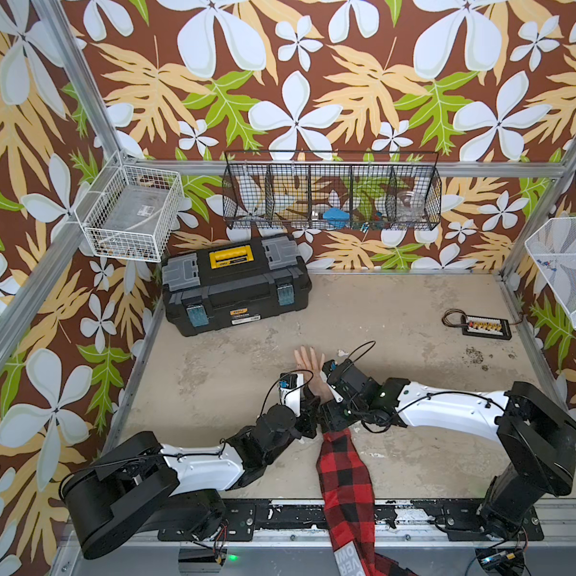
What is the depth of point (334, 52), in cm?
75.5
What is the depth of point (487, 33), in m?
0.731
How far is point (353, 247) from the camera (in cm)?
119.0
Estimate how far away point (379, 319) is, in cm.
111.4
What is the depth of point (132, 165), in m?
0.922
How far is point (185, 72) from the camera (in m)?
0.786
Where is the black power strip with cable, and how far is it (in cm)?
(486, 327), 107.0 cm
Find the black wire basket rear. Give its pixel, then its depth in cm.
(294, 190), 99.5 cm
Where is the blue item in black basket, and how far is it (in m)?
(337, 218), 0.958 m
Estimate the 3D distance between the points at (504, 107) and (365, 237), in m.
0.502
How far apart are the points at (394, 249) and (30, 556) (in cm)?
117.0
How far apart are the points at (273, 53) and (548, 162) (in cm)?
76.3
